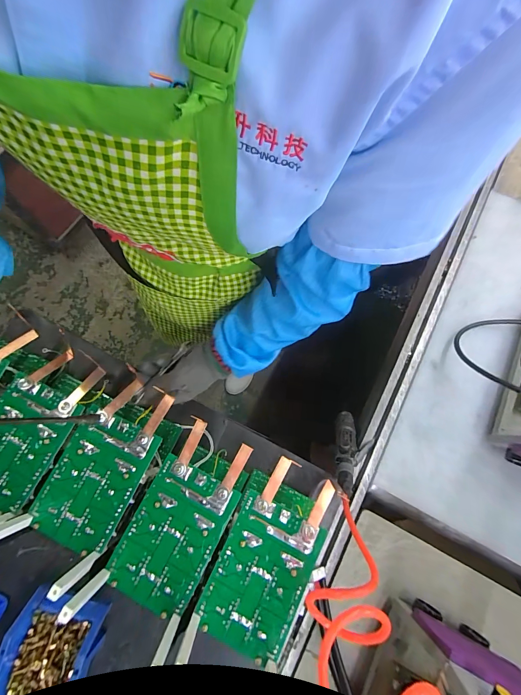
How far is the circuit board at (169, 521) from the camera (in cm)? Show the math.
Edge pixels: (247, 445), (159, 615)
Physical size ≈ 24.7 cm
Size in pixels = √((247 - 159)² + (615 - 445)²) = 191 px
Focal length ≈ 310 px
Distance from the camera = focal length · physical size / size in pixels = 310 · 24.7 / 191 = 40.1 cm
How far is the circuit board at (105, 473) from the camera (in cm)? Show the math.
Edge pixels: (156, 408), (80, 555)
Physical size ≈ 22.3 cm
Size in pixels = √((156 - 80)² + (555 - 408)²) = 165 px
Distance from the camera = focal length · physical size / size in pixels = 310 · 22.3 / 165 = 41.9 cm
